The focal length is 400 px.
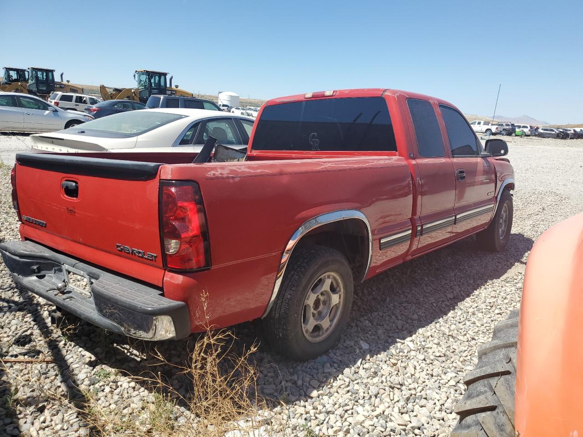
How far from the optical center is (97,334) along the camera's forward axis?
10.3 ft

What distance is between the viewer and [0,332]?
305cm

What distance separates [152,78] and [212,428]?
28324 millimetres

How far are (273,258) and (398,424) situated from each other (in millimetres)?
1228

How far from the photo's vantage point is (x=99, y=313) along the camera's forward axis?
7.25ft

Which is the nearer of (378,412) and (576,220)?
(576,220)

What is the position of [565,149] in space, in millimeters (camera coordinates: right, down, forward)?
(19078, -4781, 27734)

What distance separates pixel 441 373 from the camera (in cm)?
284

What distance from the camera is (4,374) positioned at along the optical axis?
260 cm

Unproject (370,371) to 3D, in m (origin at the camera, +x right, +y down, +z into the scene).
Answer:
(0.56, 1.08, 2.82)

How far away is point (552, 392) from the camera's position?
3.62ft

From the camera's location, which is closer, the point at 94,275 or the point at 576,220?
the point at 576,220

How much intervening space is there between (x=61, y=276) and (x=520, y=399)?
2.63 metres

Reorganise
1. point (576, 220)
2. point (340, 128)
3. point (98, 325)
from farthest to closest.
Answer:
point (340, 128) → point (98, 325) → point (576, 220)

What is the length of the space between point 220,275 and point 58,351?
64.3 inches

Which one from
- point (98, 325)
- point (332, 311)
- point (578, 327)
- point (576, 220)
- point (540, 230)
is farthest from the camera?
point (540, 230)

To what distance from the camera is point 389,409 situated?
2480 millimetres

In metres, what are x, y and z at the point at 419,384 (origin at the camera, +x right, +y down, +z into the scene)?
(0.88, 1.14, 2.72)

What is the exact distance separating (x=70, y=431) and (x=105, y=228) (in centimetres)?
112

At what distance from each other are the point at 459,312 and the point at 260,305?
7.51ft

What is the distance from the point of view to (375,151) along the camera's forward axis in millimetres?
3602

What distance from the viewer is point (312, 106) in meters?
4.03

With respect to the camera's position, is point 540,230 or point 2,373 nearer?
point 2,373
